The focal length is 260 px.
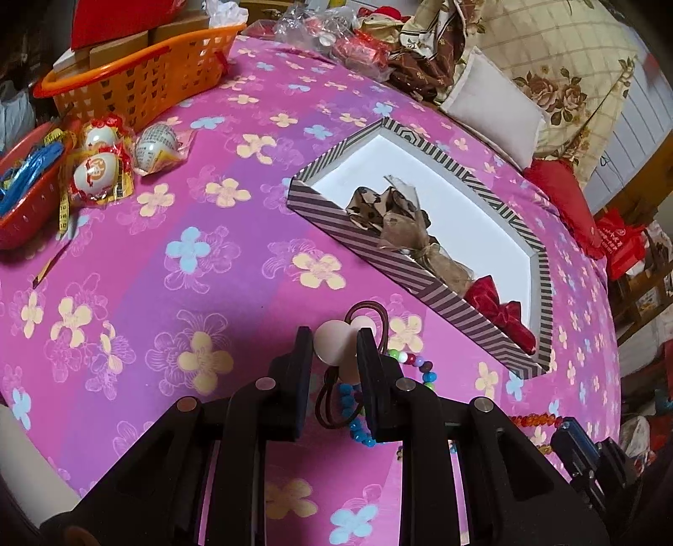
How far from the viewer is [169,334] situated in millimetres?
153

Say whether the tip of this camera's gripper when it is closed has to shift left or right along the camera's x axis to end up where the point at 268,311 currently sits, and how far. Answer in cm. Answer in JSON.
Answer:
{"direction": "left", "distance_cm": 4.7}

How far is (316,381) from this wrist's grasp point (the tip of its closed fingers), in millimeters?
58

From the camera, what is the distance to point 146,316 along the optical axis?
5.98 inches

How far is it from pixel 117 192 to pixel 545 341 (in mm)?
497

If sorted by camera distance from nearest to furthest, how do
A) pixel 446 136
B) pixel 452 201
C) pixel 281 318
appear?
pixel 281 318 → pixel 452 201 → pixel 446 136

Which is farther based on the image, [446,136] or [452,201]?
[446,136]

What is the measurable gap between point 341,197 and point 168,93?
11.75 inches

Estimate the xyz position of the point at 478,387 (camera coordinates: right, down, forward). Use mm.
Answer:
(142, 109, 206)

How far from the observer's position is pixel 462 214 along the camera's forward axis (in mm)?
322

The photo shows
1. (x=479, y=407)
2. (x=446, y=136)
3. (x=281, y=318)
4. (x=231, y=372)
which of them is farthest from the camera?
(x=446, y=136)

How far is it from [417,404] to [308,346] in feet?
0.16

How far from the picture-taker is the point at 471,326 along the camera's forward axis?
214 mm

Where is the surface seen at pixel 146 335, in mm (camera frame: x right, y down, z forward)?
(-133, 43, 146)

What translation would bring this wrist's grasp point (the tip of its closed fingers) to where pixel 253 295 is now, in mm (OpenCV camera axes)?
(-59, -20, 57)

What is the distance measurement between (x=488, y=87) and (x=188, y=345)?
1.10 metres

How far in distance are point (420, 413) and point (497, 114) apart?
1005 mm

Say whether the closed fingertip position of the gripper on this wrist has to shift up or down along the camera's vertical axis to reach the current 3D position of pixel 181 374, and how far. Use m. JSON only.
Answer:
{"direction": "down", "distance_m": 0.032}

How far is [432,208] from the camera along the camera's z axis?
0.30 metres

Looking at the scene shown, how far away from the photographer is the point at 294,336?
182 millimetres

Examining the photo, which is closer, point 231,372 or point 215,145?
point 231,372

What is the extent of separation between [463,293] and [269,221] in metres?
0.19

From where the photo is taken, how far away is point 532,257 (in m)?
0.34

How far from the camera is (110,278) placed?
152mm

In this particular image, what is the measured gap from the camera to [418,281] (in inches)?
8.36

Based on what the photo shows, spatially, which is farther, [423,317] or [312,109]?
[312,109]

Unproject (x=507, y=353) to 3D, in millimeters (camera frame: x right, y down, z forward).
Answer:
(176, 79, 208)
